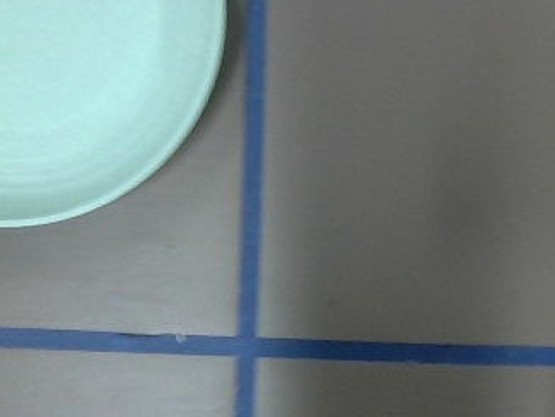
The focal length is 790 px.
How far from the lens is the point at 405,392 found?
1.275 feet

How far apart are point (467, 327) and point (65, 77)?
0.227 metres

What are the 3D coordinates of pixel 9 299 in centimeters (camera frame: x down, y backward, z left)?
(4.4, -40.3, 12.8)

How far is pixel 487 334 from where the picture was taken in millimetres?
383

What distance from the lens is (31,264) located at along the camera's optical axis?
0.400 m

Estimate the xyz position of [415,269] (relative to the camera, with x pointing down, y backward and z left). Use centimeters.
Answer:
(3.0, -38.4, -6.8)

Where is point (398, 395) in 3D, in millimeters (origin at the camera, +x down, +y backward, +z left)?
(93, -389, -60)

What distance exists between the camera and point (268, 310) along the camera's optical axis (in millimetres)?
392

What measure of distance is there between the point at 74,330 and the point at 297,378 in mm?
111

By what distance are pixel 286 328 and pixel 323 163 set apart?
0.083 metres

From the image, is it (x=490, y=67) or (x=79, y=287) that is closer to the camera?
(x=490, y=67)

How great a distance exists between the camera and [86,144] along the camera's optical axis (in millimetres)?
388

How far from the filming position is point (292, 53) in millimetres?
382

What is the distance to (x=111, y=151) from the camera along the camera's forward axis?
383 mm

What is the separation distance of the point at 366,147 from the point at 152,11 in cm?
11.9

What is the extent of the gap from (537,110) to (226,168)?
15.4cm

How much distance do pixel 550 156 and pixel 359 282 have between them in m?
0.113

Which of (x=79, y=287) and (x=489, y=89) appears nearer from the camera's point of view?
(x=489, y=89)

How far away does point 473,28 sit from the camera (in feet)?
1.226

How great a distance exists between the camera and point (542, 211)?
14.83 inches
